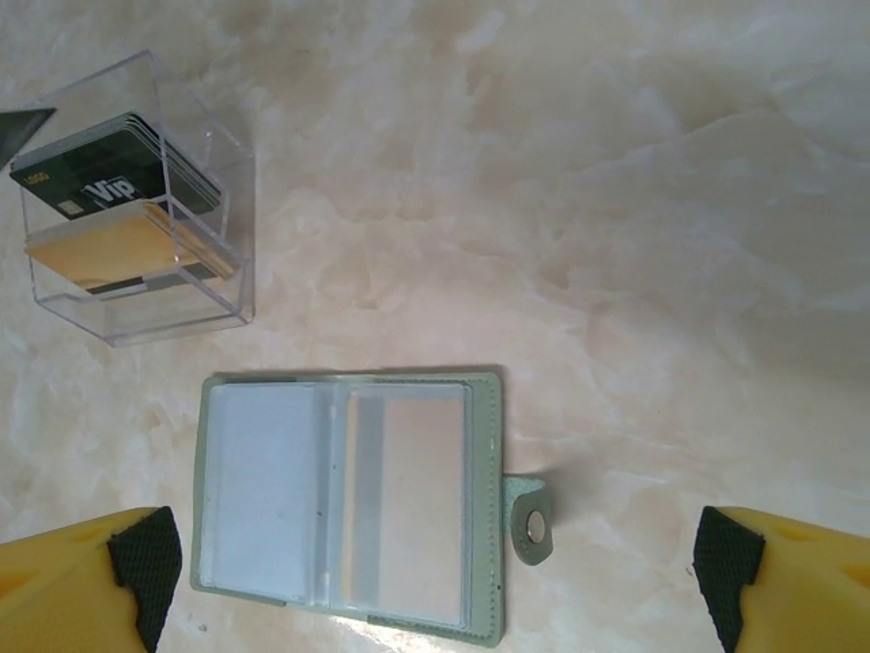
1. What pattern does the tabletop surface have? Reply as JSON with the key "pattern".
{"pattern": "marbled"}
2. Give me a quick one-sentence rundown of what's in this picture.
A clear plastic box of dark and gold cards and an open pale green card wallet with a snap tab sit on a beige surface, with yellow gripper fingers with black pads at the lower corners.
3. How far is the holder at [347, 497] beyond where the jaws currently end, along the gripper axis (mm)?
about 109 mm
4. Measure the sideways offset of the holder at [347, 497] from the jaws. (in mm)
38 mm to the left
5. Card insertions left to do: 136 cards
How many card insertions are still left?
There are 136 cards left to insert.
